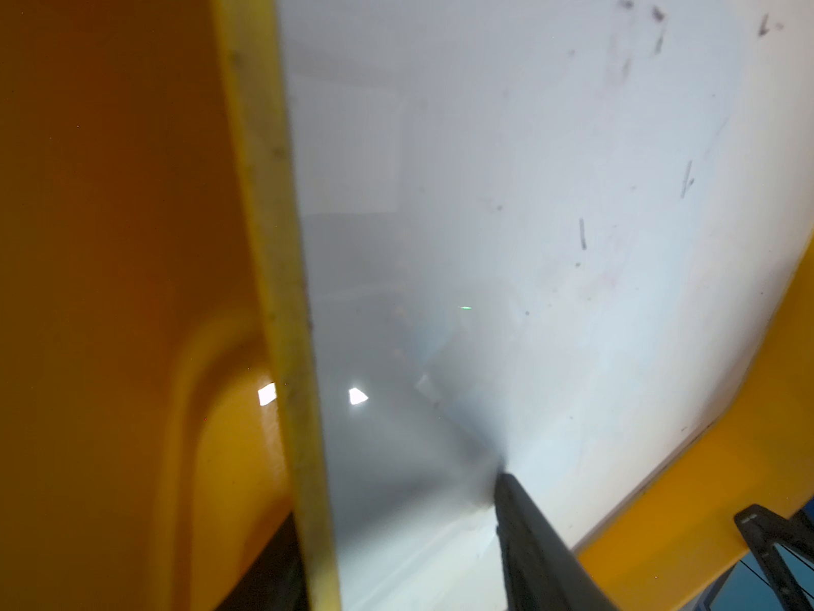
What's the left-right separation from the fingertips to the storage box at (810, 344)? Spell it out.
twenty-four centimetres to the right
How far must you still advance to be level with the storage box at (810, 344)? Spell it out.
eleven centimetres
